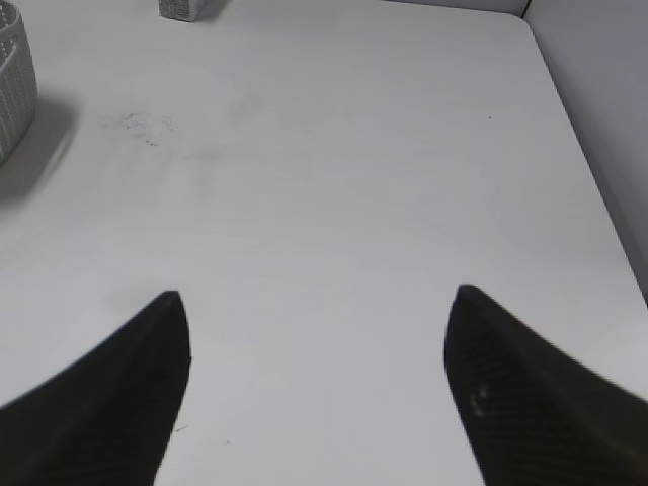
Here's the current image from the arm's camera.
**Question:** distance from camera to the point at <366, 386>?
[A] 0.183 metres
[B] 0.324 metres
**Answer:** B

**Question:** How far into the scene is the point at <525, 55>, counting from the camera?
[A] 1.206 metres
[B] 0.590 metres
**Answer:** B

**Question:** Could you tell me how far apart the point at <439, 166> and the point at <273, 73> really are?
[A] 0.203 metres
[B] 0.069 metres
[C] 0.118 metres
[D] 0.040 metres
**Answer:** A

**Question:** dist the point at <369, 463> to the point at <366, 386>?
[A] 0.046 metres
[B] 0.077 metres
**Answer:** A

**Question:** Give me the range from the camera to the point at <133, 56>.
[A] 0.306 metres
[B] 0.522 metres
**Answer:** B

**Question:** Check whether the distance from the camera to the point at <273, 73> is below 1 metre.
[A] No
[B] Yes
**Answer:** B

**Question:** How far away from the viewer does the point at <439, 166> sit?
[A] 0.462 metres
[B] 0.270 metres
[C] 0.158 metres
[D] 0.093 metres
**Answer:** A

